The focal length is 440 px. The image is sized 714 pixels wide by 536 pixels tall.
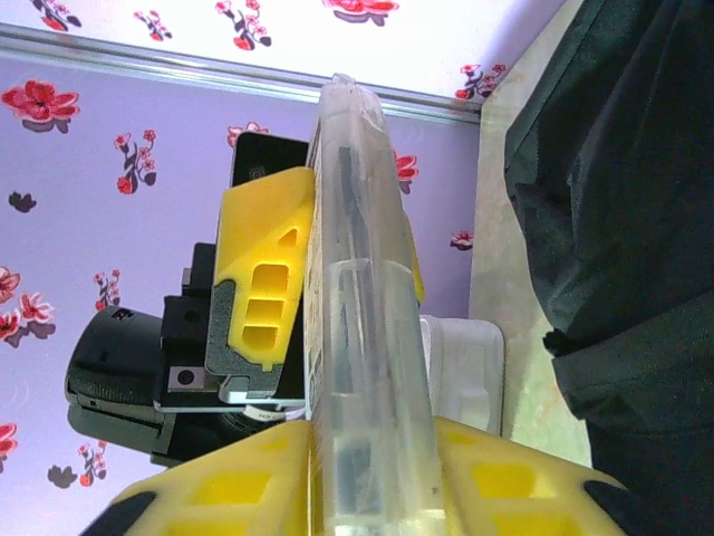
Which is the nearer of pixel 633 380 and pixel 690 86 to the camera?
pixel 690 86

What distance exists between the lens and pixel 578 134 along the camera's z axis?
29.6 centimetres

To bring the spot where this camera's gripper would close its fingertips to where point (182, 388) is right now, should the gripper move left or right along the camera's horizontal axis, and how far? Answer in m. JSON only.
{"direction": "left", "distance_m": 0.068}

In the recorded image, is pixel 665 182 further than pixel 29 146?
No

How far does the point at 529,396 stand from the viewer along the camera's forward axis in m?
0.462

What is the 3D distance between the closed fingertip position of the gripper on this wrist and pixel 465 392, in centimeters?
44.2

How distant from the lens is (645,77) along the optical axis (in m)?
0.219

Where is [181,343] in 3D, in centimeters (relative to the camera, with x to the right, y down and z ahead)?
(-7.0, 2.9, 16.8)

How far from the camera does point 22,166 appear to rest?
26.72 inches

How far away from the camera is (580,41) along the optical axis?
27.3 centimetres

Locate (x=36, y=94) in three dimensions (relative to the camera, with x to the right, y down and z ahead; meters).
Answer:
(-0.525, -0.282, 0.696)

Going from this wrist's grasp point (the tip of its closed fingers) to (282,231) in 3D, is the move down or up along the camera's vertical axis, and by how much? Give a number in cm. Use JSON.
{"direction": "up", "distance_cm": 4.6}

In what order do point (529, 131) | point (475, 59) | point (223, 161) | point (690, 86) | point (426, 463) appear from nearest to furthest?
point (426, 463), point (690, 86), point (529, 131), point (475, 59), point (223, 161)

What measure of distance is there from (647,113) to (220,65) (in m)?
0.688

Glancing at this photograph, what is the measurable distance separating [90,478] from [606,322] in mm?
706

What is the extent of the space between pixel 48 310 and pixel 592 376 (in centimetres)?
72.9

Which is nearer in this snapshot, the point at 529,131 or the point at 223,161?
the point at 529,131

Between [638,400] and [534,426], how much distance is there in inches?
8.65

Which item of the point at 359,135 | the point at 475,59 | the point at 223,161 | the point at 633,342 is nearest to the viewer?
the point at 359,135

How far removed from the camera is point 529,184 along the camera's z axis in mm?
344

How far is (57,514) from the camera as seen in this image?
2.007 ft

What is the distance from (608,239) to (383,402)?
0.724ft

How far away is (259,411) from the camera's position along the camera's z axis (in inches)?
7.17

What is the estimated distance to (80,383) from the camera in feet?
0.720

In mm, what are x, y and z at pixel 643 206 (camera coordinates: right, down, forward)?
(142, -31, 215)

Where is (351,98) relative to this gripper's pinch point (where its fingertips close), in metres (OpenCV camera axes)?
(-0.004, -0.077, 0.010)
